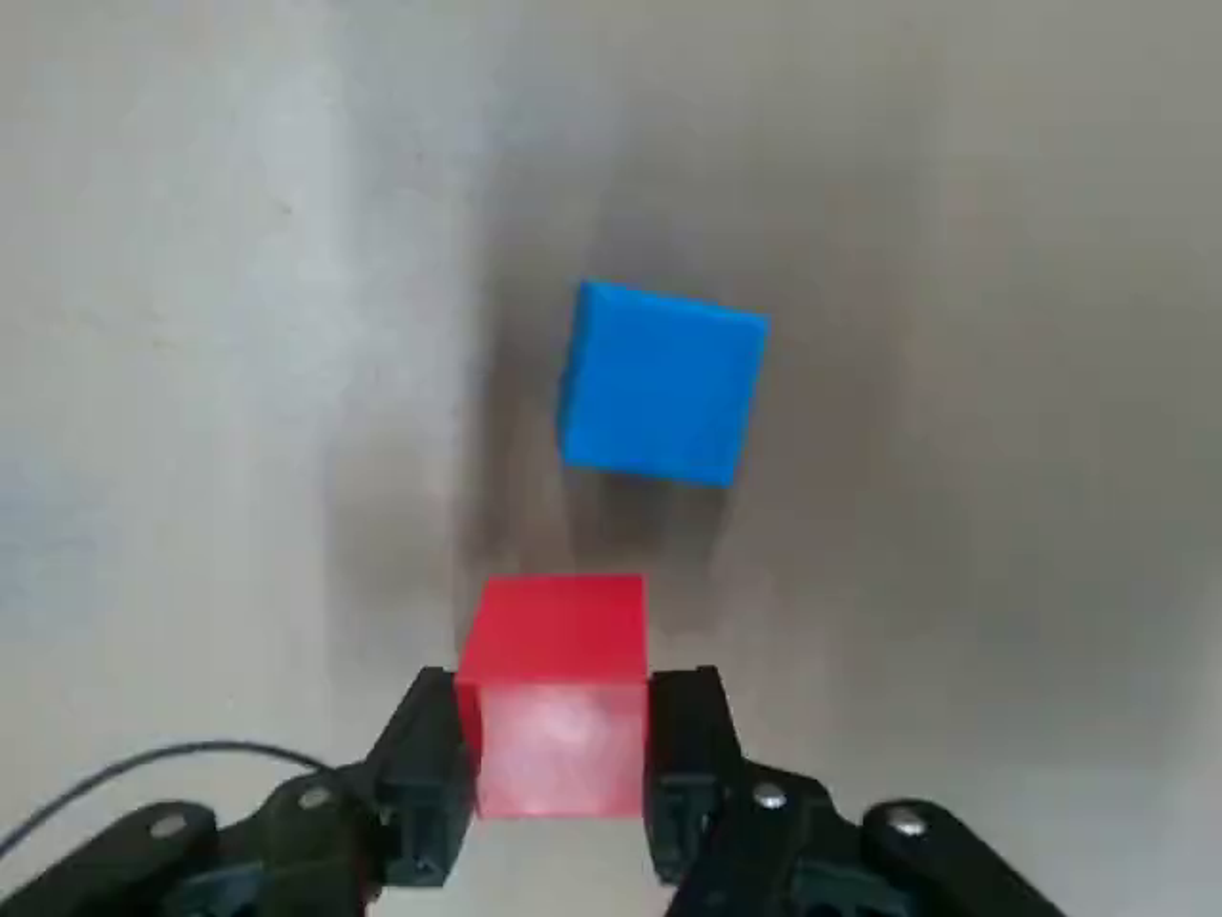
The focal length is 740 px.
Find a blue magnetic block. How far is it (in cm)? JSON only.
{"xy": [657, 383], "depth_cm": 14.2}
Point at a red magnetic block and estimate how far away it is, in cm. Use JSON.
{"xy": [556, 686], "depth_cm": 12.1}
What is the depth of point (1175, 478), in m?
0.20
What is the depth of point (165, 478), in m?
0.17
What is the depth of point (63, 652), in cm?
17.8
